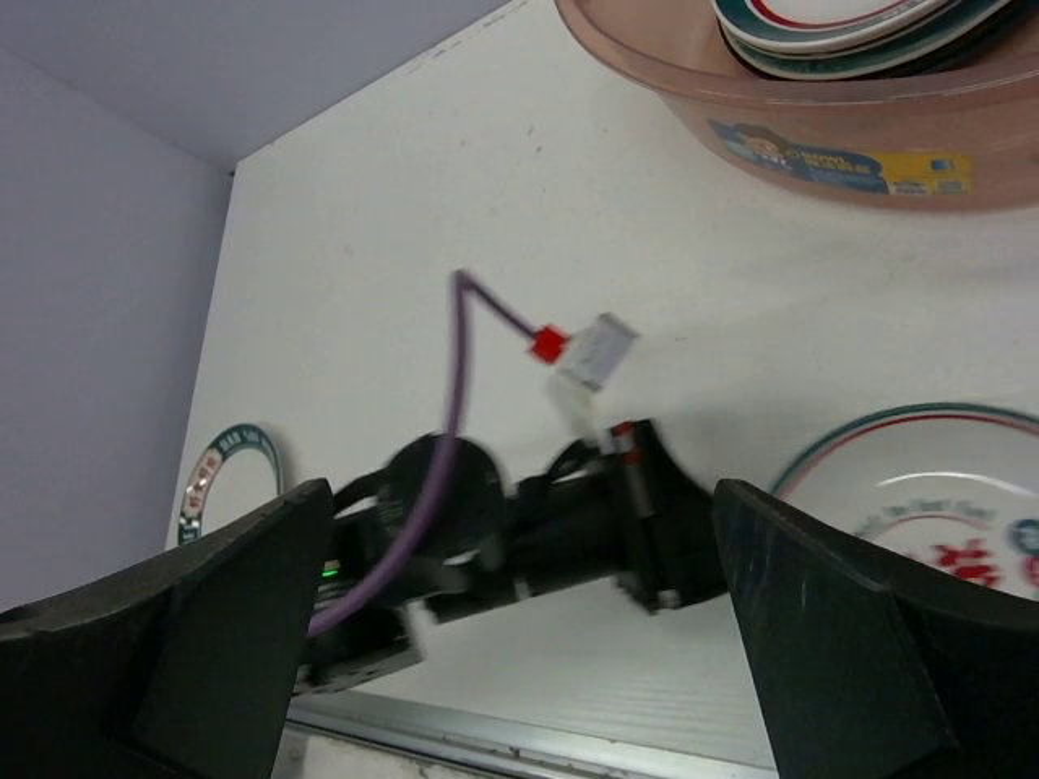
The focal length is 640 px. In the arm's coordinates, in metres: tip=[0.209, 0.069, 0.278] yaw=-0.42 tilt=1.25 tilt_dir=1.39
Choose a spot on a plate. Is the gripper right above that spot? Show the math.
Plate: at (950, 487)
Going straight down, the gripper lands at: (813, 563)
Gap right in the image ~ 0.076 m
Gap up in the image ~ 0.036 m
Image right, in the arm's axes = (cos(yaw), sin(yaw)) = (cos(-0.42), sin(-0.42)) = (0.913, -0.408)
Image up, in the arm's axes = (-sin(yaw), cos(yaw)) = (0.408, 0.913)
Move = gap right * image right + gap up * image up = 0.076 * (0.913, -0.408) + 0.036 * (0.408, 0.913) = (0.084, 0.002) m
Target = tip + move = (0.209, 0.069) + (0.084, 0.002) = (0.293, 0.071) m
Distance to move = sqrt(0.084**2 + 0.002**2) = 0.084 m
Lined up (within 0.02 m)? 0.084 >= 0.02, so no
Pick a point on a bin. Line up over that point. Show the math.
Bin: at (812, 122)
Going straight down, the gripper lands at: (813, 563)
Gap right in the image ~ 0.057 m
Gap up in the image ~ 0.199 m
Image right, in the arm's axes = (cos(yaw), sin(yaw)) = (cos(-0.42), sin(-0.42)) = (0.913, -0.408)
Image up, in the arm's axes = (-sin(yaw), cos(yaw)) = (0.408, 0.913)
Move = gap right * image right + gap up * image up = 0.057 * (0.913, -0.408) + 0.199 * (0.408, 0.913) = (0.133, 0.158) m
Target = tip + move = (0.209, 0.069) + (0.133, 0.158) = (0.342, 0.227) m
Distance to move = sqrt(0.133**2 + 0.158**2) = 0.207 m
Lined up to begin with (within 0.02 m)? 0.207 >= 0.02, so no
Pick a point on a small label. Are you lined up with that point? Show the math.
Small label: at (844, 163)
Going straight down, the gripper lands at: (813, 563)
Gap right in the image ~ 0.064 m
Gap up in the image ~ 0.203 m
Image right, in the arm's axes = (cos(yaw), sin(yaw)) = (cos(-0.42), sin(-0.42)) = (0.913, -0.408)
Image up, in the arm's axes = (-sin(yaw), cos(yaw)) = (0.408, 0.913)
Move = gap right * image right + gap up * image up = 0.064 * (0.913, -0.408) + 0.203 * (0.408, 0.913) = (0.141, 0.159) m
Target = tip + move = (0.209, 0.069) + (0.141, 0.159) = (0.350, 0.228) m
Distance to move = sqrt(0.141**2 + 0.159**2) = 0.213 m
Lined up (within 0.02 m)? 0.213 >= 0.02, so no
